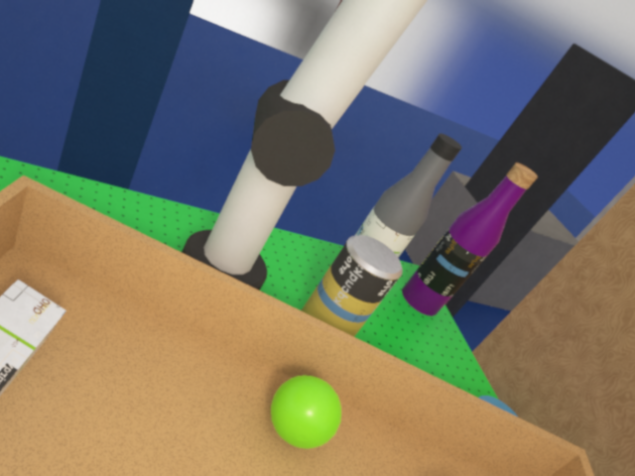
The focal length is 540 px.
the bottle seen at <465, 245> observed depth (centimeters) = 69.6
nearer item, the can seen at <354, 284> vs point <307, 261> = can seen at <354, 284>
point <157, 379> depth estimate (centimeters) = 45.7
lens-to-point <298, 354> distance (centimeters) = 52.0
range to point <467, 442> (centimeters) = 55.3
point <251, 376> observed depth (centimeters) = 51.2
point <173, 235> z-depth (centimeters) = 62.4
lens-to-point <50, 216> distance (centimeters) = 47.1
